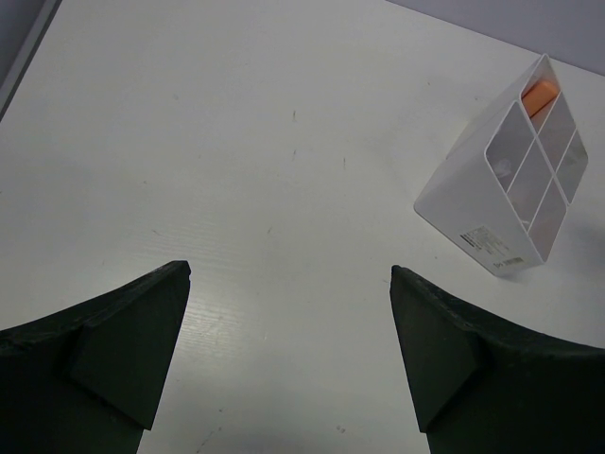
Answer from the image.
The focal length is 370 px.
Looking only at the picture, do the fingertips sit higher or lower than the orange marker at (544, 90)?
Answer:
The fingertips are lower in the picture.
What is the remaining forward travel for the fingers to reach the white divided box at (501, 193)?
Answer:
17.6 cm more.
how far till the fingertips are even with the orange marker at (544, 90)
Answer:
About 32.3 cm.
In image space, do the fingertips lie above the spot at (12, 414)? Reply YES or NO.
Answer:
YES.
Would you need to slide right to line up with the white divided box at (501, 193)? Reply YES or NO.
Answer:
YES.
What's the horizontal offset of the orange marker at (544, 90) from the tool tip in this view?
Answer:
My estimate is 28.9 cm right.
